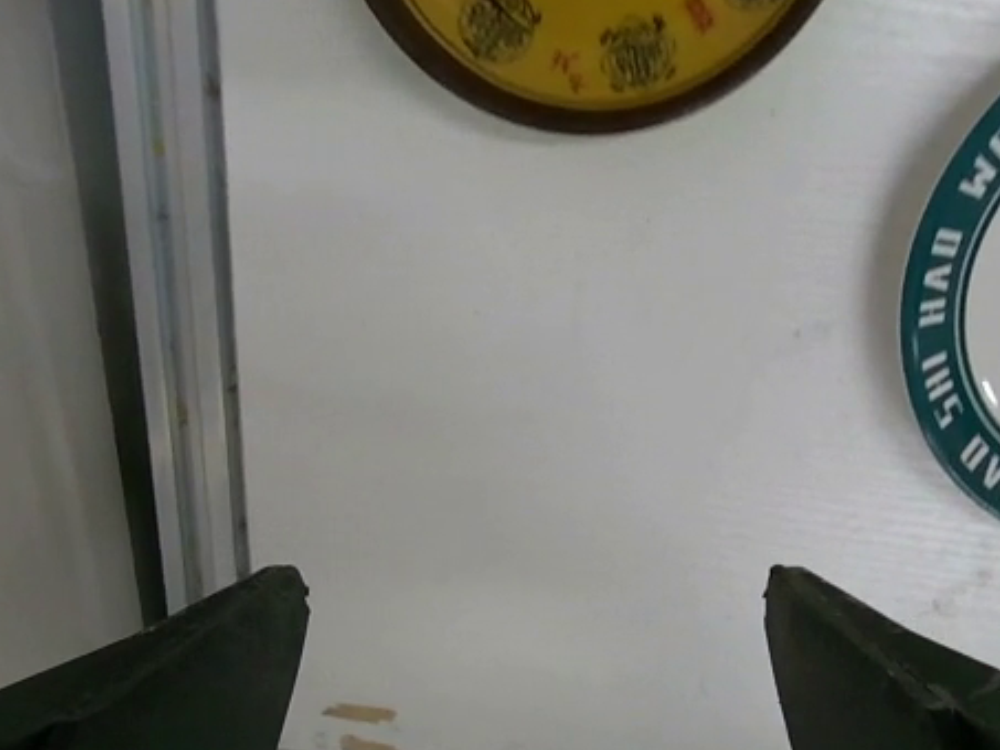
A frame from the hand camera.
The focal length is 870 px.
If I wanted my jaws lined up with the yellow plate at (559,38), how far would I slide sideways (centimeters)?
right 0.6 cm
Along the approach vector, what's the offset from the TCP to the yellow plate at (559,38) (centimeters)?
18.3 cm
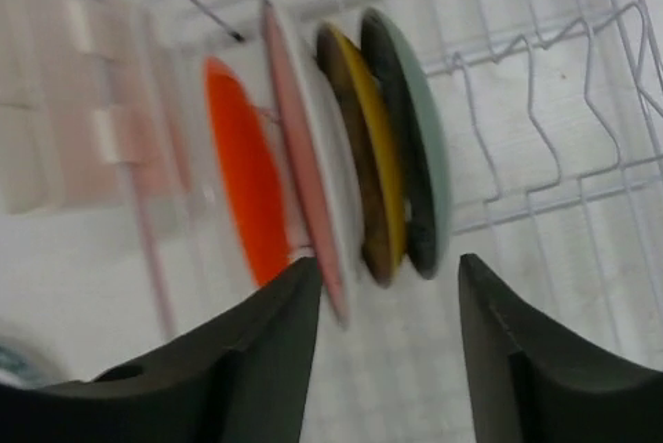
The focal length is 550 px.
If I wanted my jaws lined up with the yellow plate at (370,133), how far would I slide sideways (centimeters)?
left 1.1 cm
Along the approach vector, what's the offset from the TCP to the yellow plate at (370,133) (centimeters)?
9.1 cm
